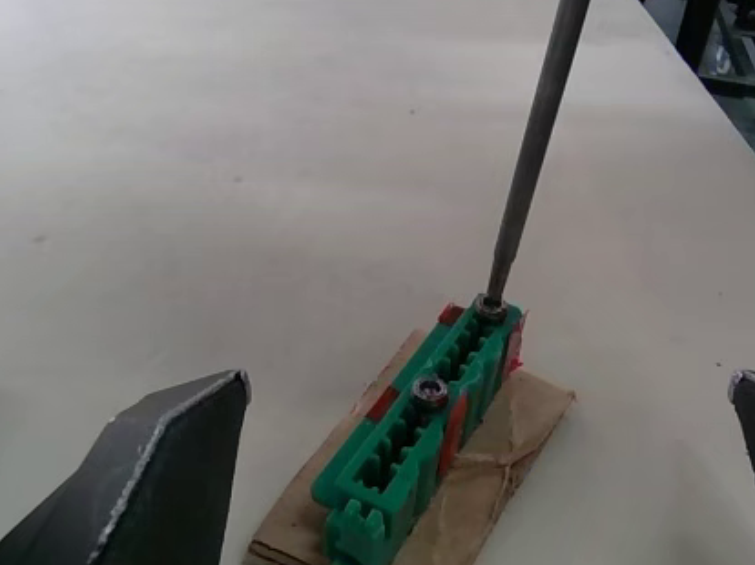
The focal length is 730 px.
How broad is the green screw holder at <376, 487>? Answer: approx. 1.3 centimeters
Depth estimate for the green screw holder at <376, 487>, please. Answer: approx. 9.1 centimeters
